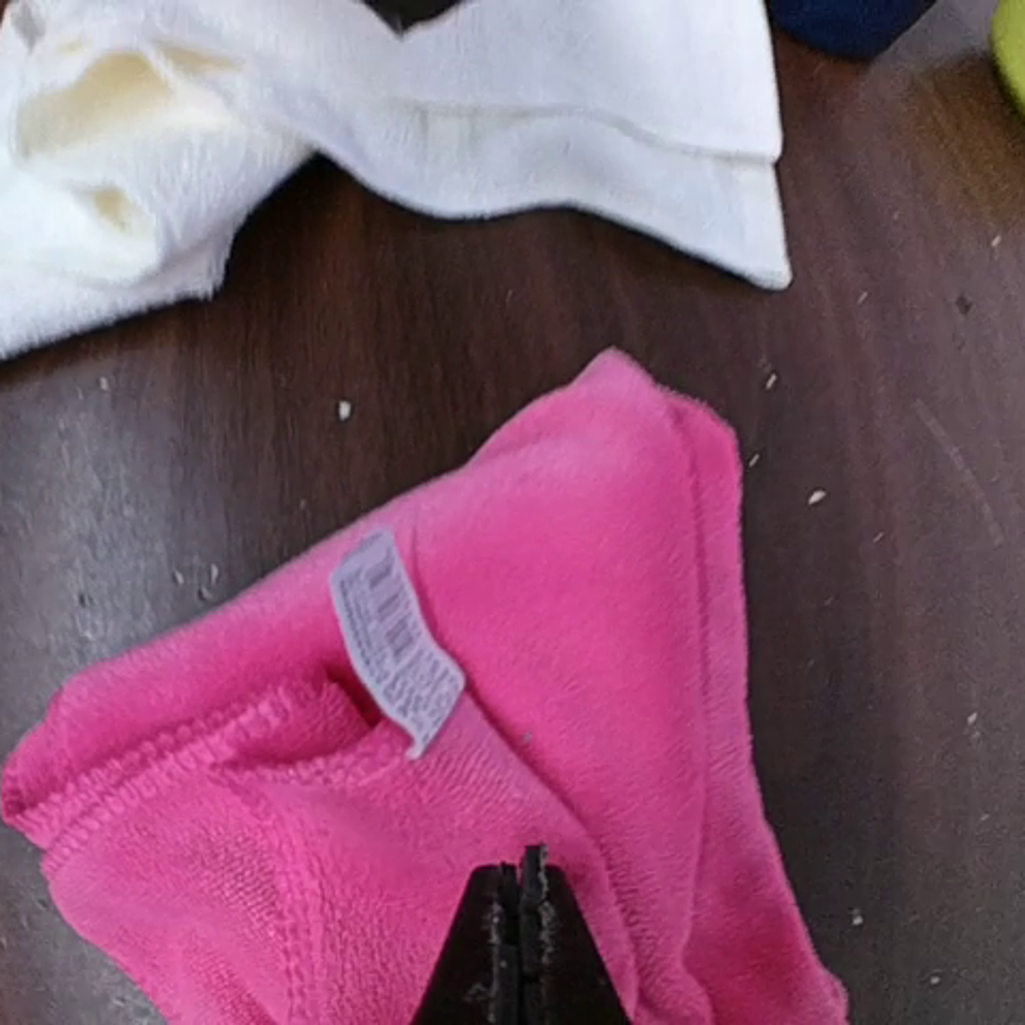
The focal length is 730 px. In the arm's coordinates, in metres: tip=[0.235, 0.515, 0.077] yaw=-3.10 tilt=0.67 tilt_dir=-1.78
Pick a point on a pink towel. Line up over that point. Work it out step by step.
Pink towel: pixel (244, 833)
Spot straight below the gripper: (463, 813)
Offset right in the image ~ -0.044 m
Offset up in the image ~ 0.004 m
Image right, in the arm's axes = (cos(yaw), sin(yaw)) = (cos(-3.10), sin(-3.10)) = (-0.999, -0.042)
Image up, in the arm's axes = (-sin(yaw), cos(yaw)) = (0.042, -0.999)
Move = offset right * image right + offset up * image up = -0.044 * (-0.999, -0.042) + 0.004 * (0.042, -0.999) = (0.044, -0.002) m
Goal = tip + move = (0.235, 0.515) + (0.044, -0.002) = (0.279, 0.513) m
Distance to move = sqrt(0.044**2 + (-0.002)**2) = 0.044 m
Already lined up (within 0.02 m)? 0.044 >= 0.02, so no
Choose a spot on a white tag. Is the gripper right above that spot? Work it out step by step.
White tag: pixel (415, 682)
Spot straight below the gripper: (463, 813)
Offset right in the image ~ -0.014 m
Offset up in the image ~ 0.032 m
Image right, in the arm's axes = (cos(yaw), sin(yaw)) = (cos(-3.10), sin(-3.10)) = (-0.999, -0.042)
Image up, in the arm's axes = (-sin(yaw), cos(yaw)) = (0.042, -0.999)
Move = offset right * image right + offset up * image up = -0.014 * (-0.999, -0.042) + 0.032 * (0.042, -0.999) = (0.015, -0.031) m
Goal = tip + move = (0.235, 0.515) + (0.015, -0.031) = (0.250, 0.484) m
Distance to move = sqrt(0.015**2 + (-0.031)**2) = 0.034 m
Lined up (within 0.02 m)? 0.034 >= 0.02, so no
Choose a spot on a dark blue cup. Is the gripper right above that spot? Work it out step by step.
Dark blue cup: pixel (855, 30)
Spot straight below the gripper: (463, 813)
Offset right in the image ~ 0.141 m
Offset up in the image ~ 0.253 m
Image right, in the arm's axes = (cos(yaw), sin(yaw)) = (cos(-3.10), sin(-3.10)) = (-0.999, -0.042)
Image up, in the arm's axes = (-sin(yaw), cos(yaw)) = (0.042, -0.999)
Move = offset right * image right + offset up * image up = 0.141 * (-0.999, -0.042) + 0.253 * (0.042, -0.999) = (-0.130, -0.259) m
Goal = tip + move = (0.235, 0.515) + (-0.130, -0.259) = (0.105, 0.256) m
Distance to move = sqrt((-0.130)**2 + (-0.259)**2) = 0.290 m
Lined up (within 0.02 m)? 0.290 >= 0.02, so no
